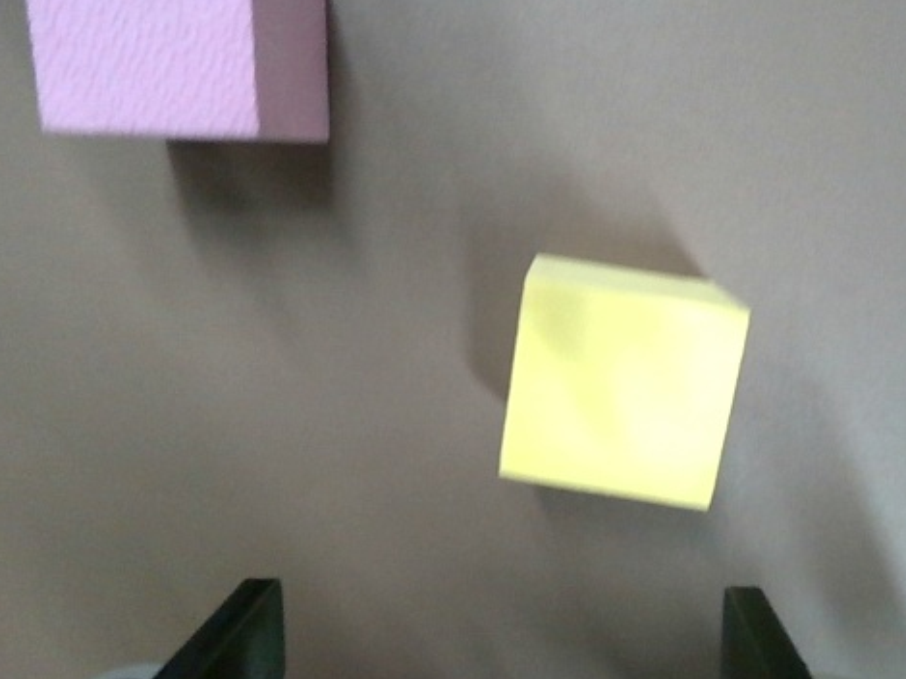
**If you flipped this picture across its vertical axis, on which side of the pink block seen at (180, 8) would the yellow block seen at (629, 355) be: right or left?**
left

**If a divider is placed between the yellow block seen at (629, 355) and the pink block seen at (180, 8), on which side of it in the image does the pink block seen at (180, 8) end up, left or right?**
left

